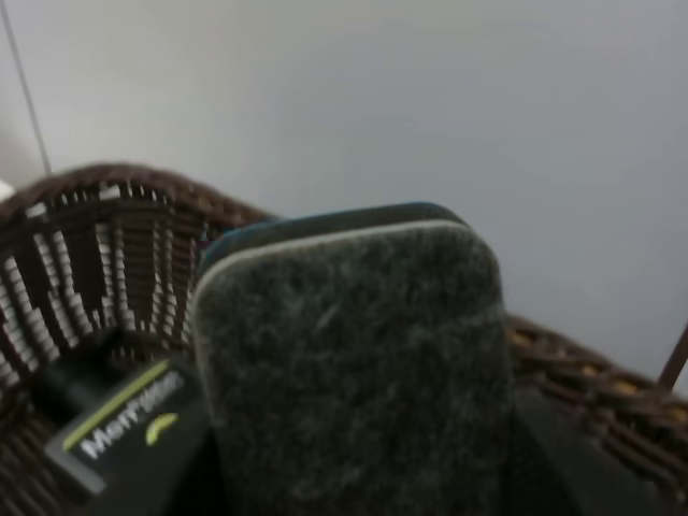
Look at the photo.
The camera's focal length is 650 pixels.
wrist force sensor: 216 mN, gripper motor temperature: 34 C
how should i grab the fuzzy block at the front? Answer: grip it gently by its opposite sides and lift it straight up so it doesn't catch on anything around it.
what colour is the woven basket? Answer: it's dark brown.
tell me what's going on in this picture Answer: a fuzzy dark grey block with a pale layer and a blue edge fills the front of the view. behind it is a brown woven basket with a dark item with printed lettering lying inside. the background is a plain pale surface and the lighting is dim.
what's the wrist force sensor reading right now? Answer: it's reading 216 mN.
Determine whether the dark eraser at pixel x=349, y=367 is positioned at a distance of less than 7 inches from the camera. Answer: Yes.
